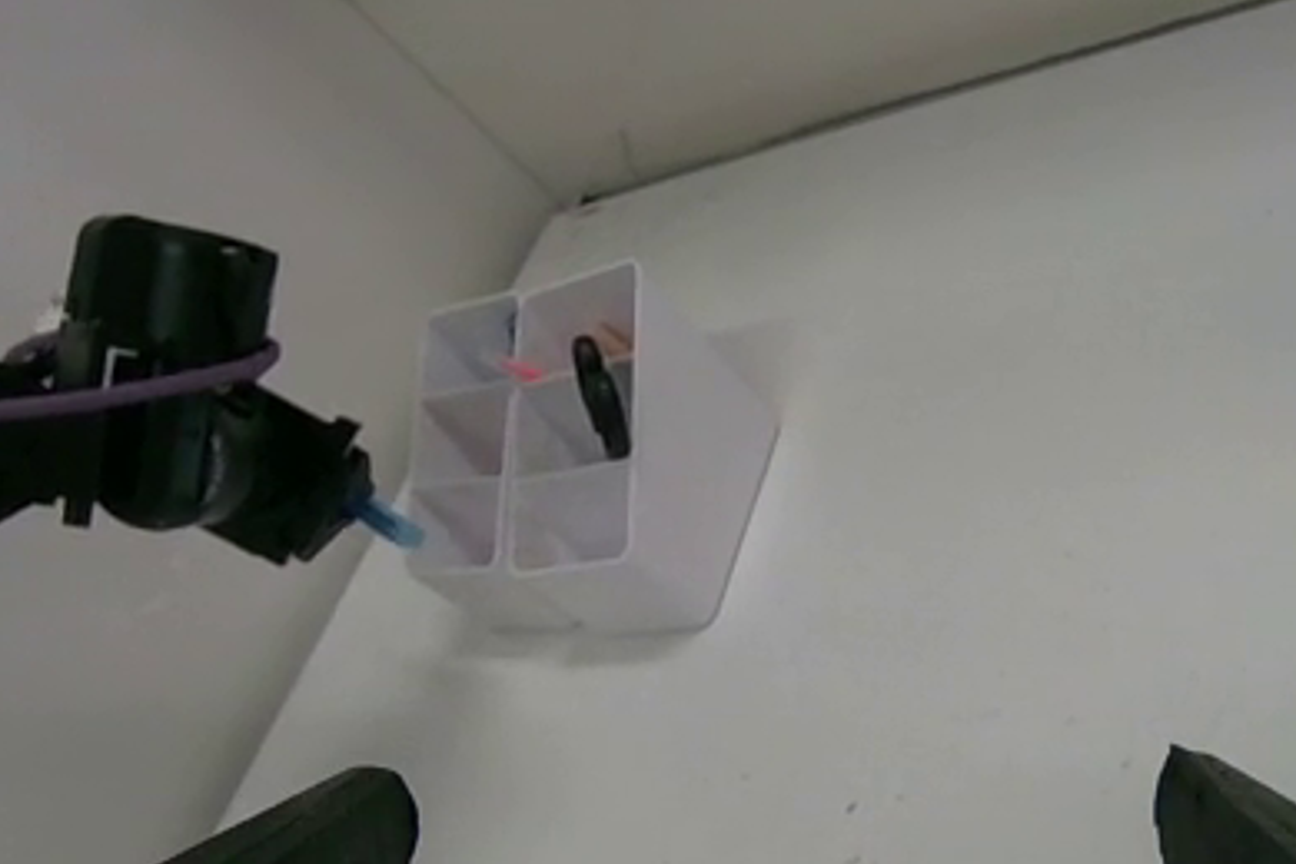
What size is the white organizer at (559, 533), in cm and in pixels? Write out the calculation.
True size ~ 19.3 cm
Edges: (587, 626), (599, 270)
Size in pixels = sqrt((599 - 587)**2 + (626 - 270)**2) = 356 px
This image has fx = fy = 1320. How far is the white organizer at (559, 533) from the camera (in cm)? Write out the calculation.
Depth = focal length * true size / size in pixels = 1320 * 19.3 / 356 = 71.6 cm
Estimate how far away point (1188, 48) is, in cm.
73.7
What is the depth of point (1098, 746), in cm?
52.8
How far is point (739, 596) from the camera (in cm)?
70.4
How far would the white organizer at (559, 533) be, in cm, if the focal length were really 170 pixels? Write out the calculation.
Depth = focal length * true size / size in pixels = 170 * 19.3 / 356 = 9.2 cm
